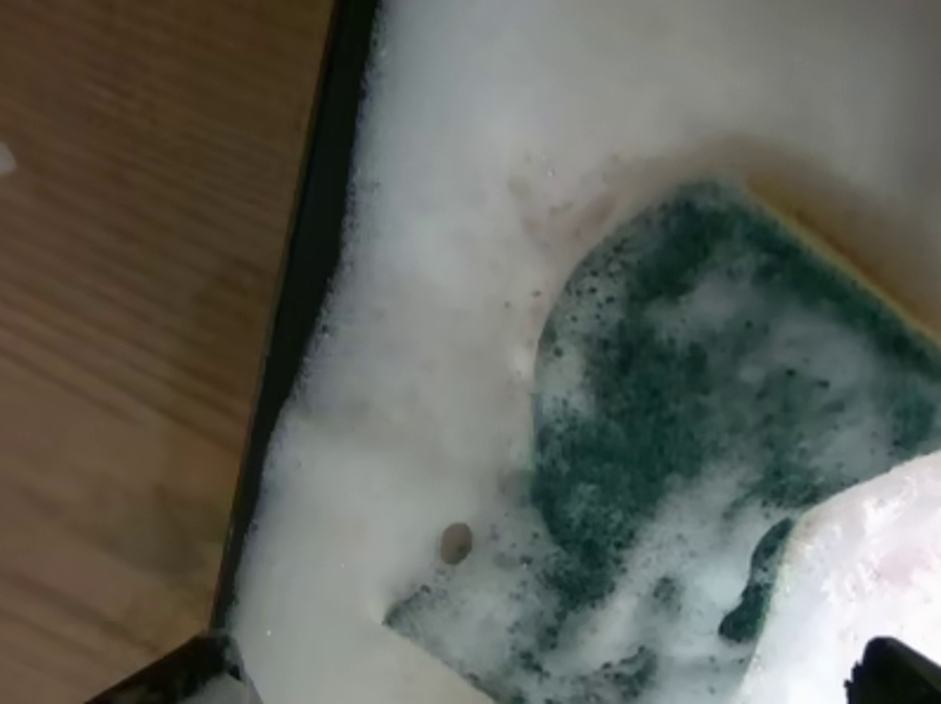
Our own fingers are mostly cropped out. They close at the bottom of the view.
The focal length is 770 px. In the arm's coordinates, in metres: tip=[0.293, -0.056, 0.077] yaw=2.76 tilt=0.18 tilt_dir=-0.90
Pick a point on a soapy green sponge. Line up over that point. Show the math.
Soapy green sponge: at (735, 451)
Spot straight below the gripper: (598, 436)
Offset right in the picture ~ 0.029 m
Offset up in the picture ~ 0.001 m
Picture right, in the arm's axes = (cos(yaw), sin(yaw)) = (cos(2.76), sin(2.76)) = (-0.928, 0.372)
Picture up, in the arm's axes = (-sin(yaw), cos(yaw)) = (-0.372, -0.928)
Move = offset right * picture right + offset up * picture up = 0.029 * (-0.928, 0.372) + 0.001 * (-0.372, -0.928) = (-0.027, 0.010) m
Target = tip + move = (0.293, -0.056) + (-0.027, 0.010) = (0.266, -0.046) m
Length of the move = sqrt((-0.027)**2 + 0.010**2) = 0.029 m
Lined up before the move (within 0.02 m)? 0.029 >= 0.02, so no
